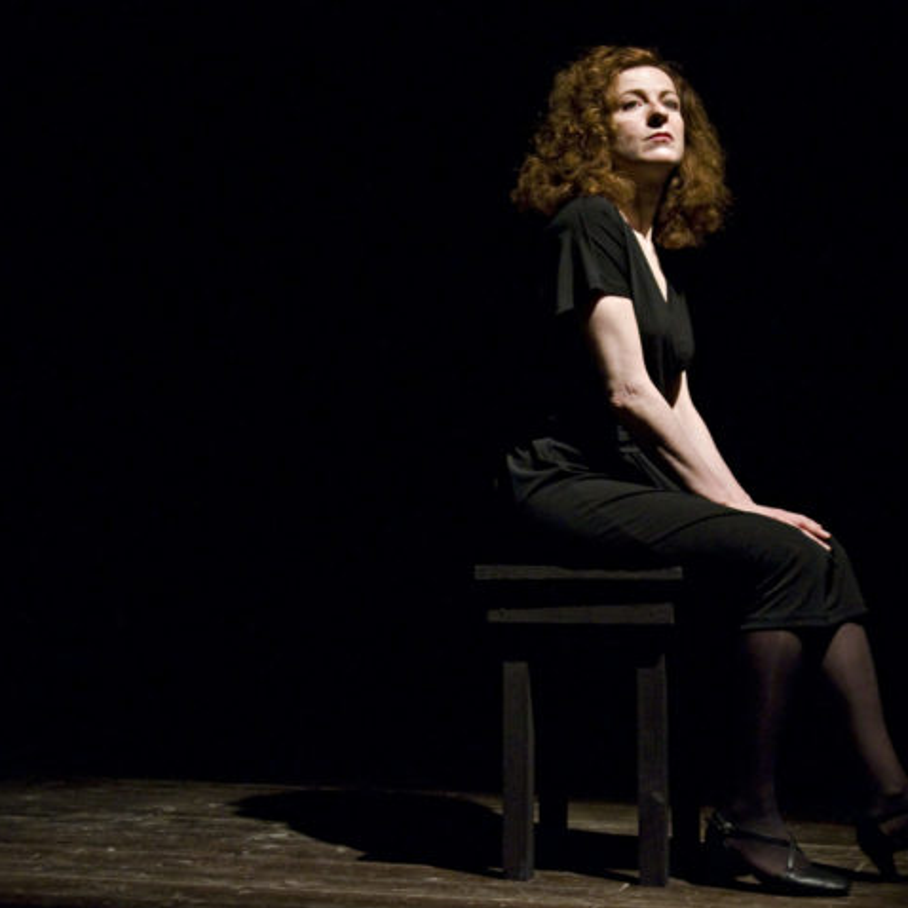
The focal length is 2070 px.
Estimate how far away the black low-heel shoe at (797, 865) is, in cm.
326.5
